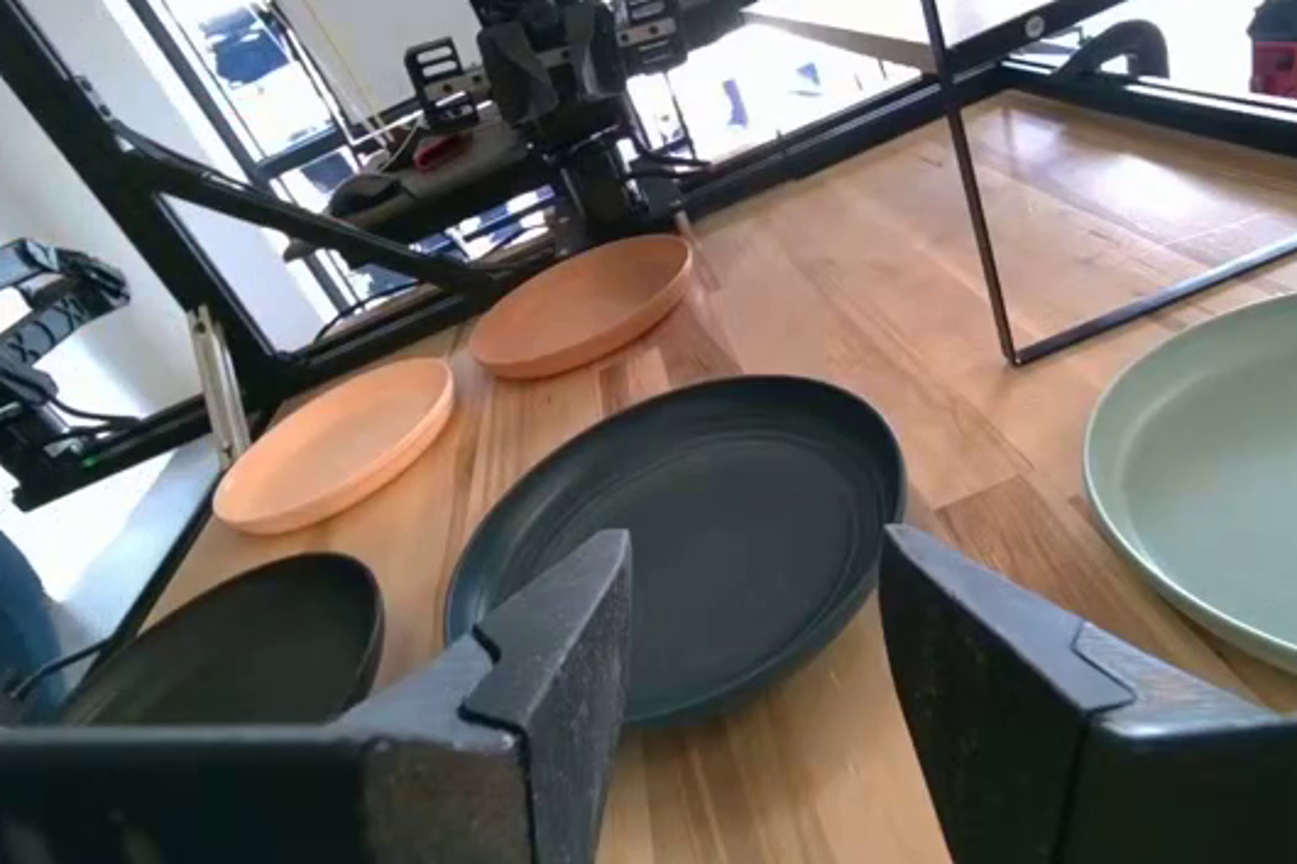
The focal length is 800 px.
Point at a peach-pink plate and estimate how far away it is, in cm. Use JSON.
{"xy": [356, 436], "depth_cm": 60.5}
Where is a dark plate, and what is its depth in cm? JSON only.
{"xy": [742, 471], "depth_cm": 37.0}
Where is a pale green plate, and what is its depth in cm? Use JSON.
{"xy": [1268, 434], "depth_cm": 28.4}
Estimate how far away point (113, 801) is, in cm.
3.5
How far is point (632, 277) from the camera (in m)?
0.653
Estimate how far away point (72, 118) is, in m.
0.610
